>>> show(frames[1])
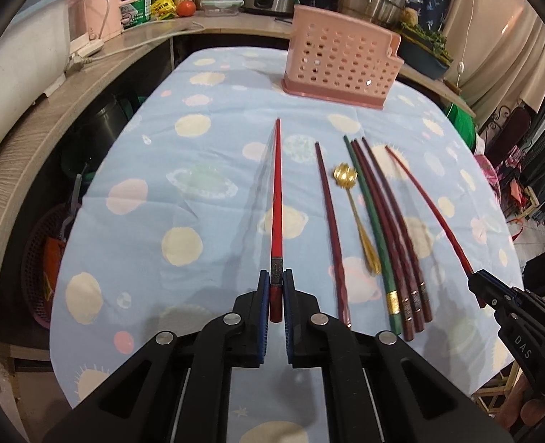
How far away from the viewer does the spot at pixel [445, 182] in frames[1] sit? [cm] 25.6 centimeters.
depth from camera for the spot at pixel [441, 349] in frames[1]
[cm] 14.4 centimeters.
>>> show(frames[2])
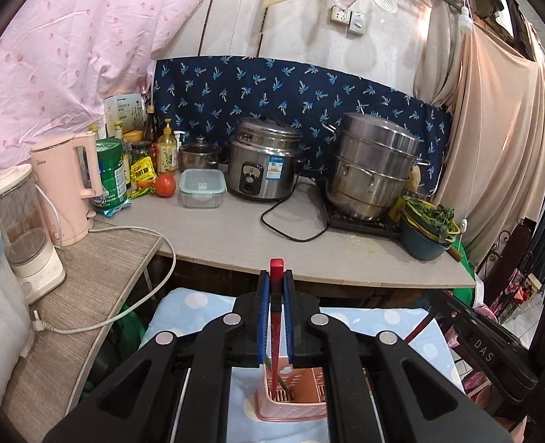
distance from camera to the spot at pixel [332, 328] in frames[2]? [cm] 7.1 centimeters.
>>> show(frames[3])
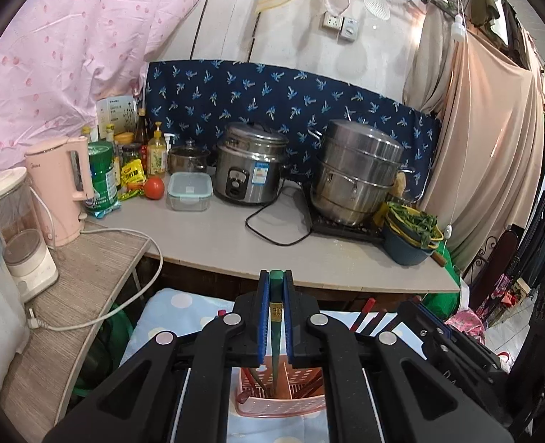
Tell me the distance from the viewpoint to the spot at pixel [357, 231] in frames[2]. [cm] 70.7 centimeters.
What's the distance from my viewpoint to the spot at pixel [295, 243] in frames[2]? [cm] 59.9 centimeters.
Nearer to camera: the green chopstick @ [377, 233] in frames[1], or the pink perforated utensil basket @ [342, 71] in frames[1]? The green chopstick.
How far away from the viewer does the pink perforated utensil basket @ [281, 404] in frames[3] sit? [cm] 20.8 centimeters.
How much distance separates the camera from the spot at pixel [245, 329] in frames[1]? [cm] 7.2 centimeters.
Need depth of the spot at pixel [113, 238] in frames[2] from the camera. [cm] 42.7 centimeters.
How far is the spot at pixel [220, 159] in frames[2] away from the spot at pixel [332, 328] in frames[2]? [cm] 95.3 centimeters.
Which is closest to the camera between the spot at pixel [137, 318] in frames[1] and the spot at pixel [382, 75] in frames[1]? The spot at pixel [137, 318] in frames[1].
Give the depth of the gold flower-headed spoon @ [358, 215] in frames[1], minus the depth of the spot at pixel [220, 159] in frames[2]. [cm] -72.9 centimeters.
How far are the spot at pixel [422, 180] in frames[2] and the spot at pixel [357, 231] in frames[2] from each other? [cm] 49.5 centimeters.
